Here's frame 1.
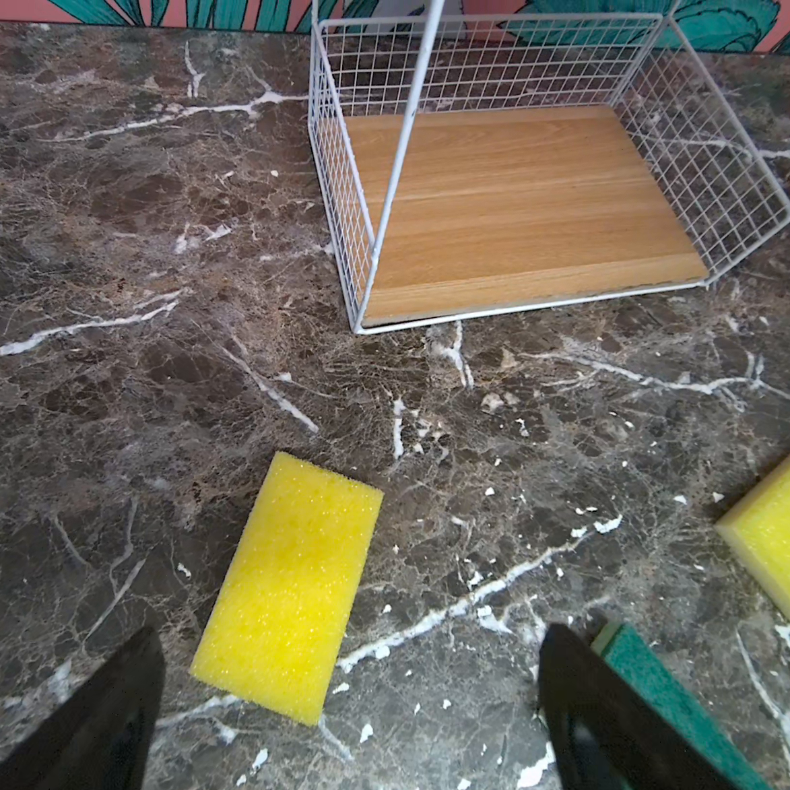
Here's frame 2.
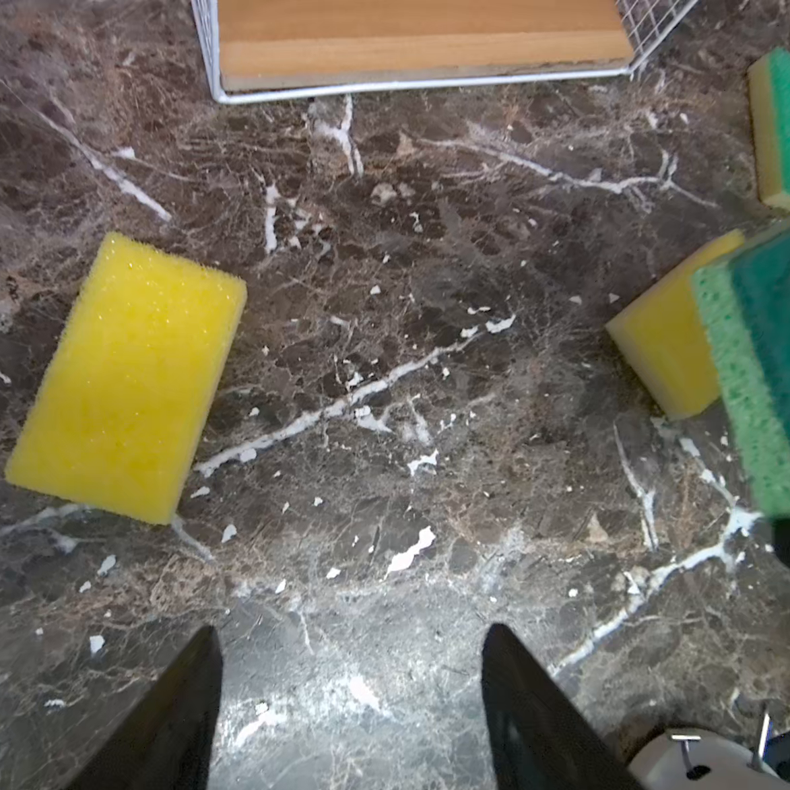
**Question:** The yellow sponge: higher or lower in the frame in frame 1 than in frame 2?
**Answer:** lower

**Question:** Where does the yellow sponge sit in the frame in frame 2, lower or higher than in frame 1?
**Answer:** higher

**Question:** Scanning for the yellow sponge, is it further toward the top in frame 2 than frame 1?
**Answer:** yes

